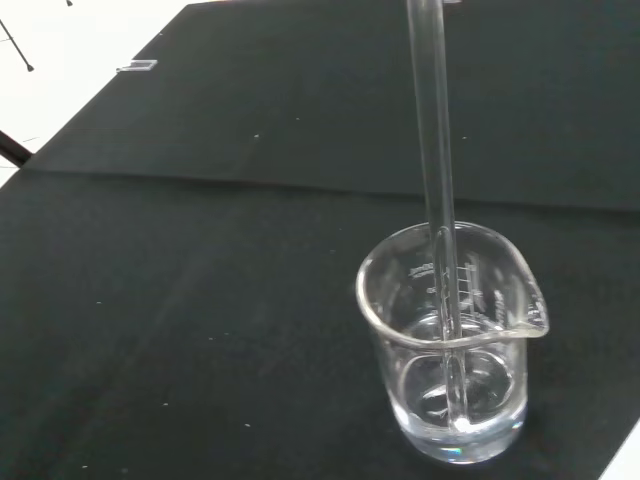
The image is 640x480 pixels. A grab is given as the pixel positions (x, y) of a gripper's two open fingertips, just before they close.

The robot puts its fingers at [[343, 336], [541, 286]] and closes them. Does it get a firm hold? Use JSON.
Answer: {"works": true}

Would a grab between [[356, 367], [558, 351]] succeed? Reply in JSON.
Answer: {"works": true}

